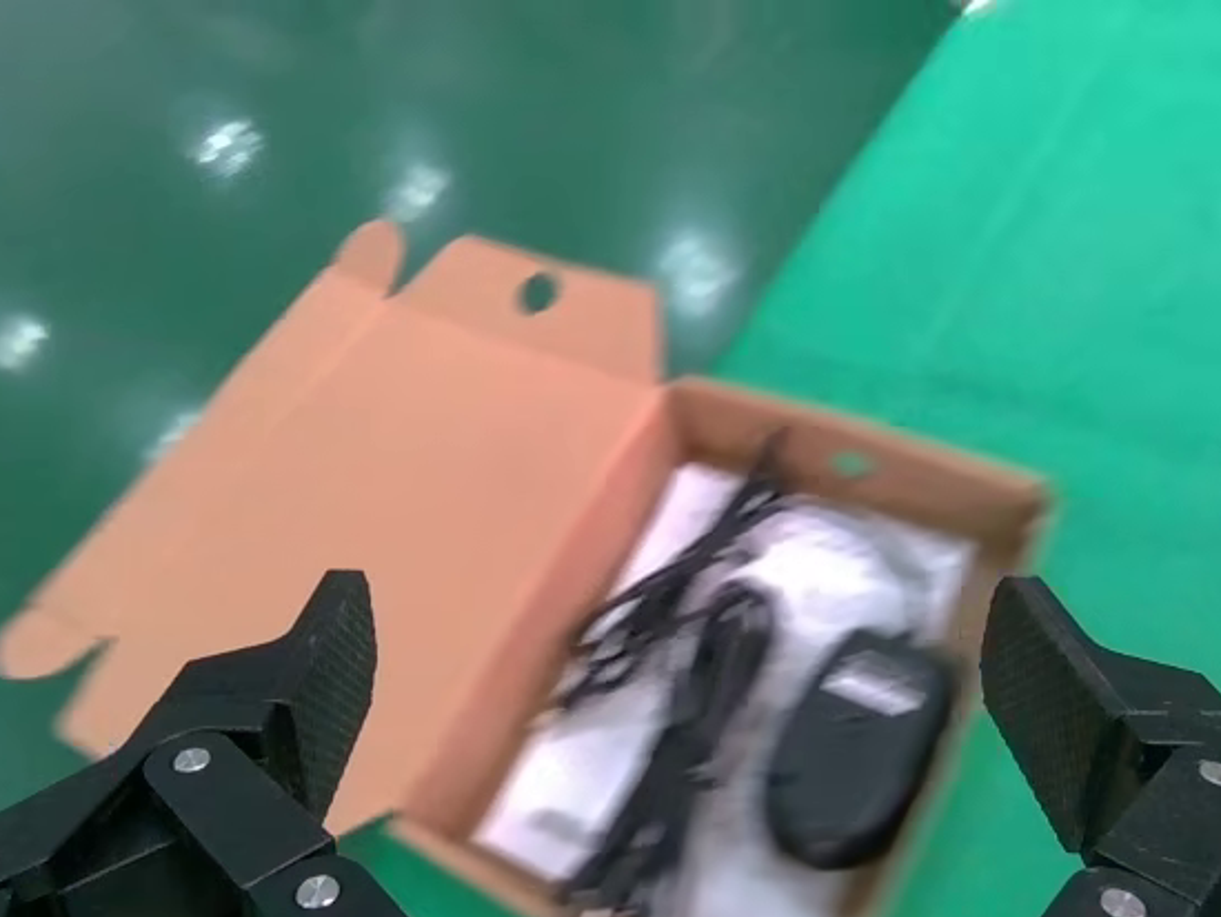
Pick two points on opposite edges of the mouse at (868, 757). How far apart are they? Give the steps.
Physical size ≈ 5.0 cm
Edge pixels: (789, 719), (919, 781)
Apparent size = sqrt((919 - 789)^2 + (781 - 719)^2) = 144 px
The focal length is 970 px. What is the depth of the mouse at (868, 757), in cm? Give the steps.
Depth = focal length * physical size / apparent size = 970 * 5.0 / 144 = 33.7 cm
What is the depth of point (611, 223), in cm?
55.9
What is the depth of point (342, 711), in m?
0.140
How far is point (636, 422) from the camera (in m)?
0.424
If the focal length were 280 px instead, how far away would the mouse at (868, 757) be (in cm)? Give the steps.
Depth = focal length * physical size / apparent size = 280 * 5.0 / 144 = 9.7 cm
